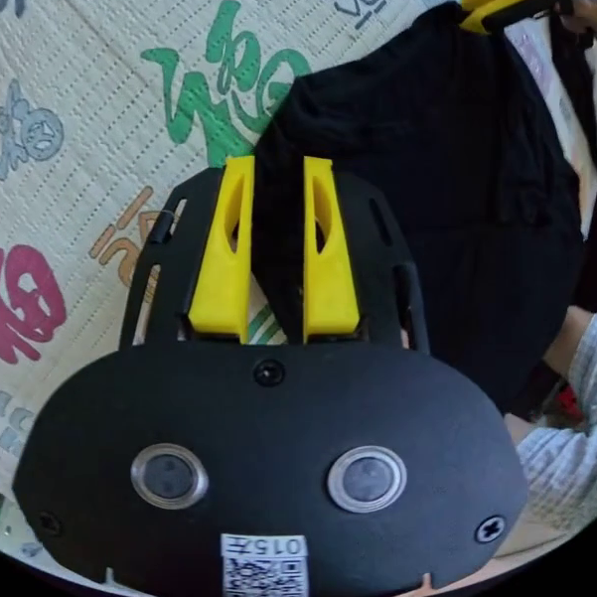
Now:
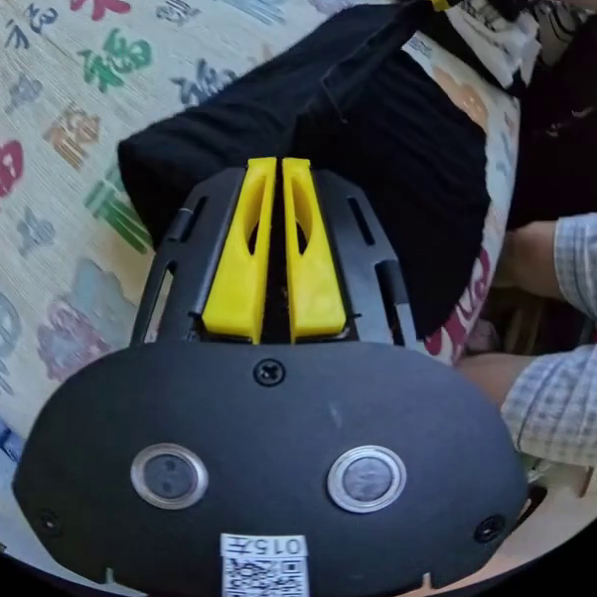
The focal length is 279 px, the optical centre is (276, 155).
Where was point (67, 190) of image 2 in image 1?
hidden
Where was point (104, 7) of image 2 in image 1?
out of view
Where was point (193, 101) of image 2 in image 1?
hidden
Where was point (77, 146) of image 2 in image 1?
hidden
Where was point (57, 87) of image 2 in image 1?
[99, 137]
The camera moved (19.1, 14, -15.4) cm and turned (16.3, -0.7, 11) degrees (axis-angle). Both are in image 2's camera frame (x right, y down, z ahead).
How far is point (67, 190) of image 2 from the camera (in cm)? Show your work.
Match in image 1: hidden, so can't triangulate
Estimated depth: about 26.0 cm
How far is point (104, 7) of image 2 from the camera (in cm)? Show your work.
Match in image 1: out of view, so can't triangulate
Estimated depth: about 35.8 cm
